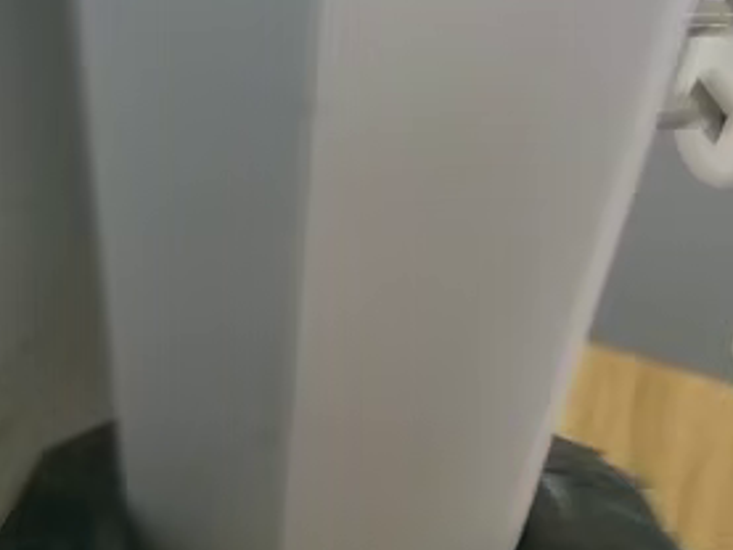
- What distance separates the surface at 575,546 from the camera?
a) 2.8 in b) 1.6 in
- a)
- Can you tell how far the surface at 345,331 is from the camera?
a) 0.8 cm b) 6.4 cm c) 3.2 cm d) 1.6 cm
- b)
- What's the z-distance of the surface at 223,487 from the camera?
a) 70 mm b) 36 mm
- a)
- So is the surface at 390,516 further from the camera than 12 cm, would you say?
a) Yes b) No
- b)
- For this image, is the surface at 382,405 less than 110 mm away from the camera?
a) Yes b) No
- a)
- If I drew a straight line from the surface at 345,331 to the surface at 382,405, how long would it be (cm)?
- 0.6 cm.
